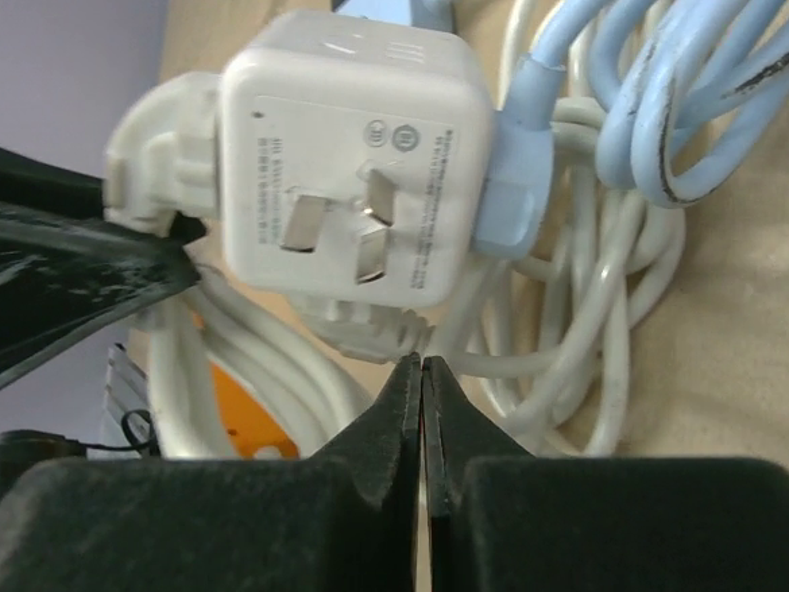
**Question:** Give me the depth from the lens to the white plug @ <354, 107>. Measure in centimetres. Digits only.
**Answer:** 11.7

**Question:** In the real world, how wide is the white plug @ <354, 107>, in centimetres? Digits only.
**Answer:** 5.6

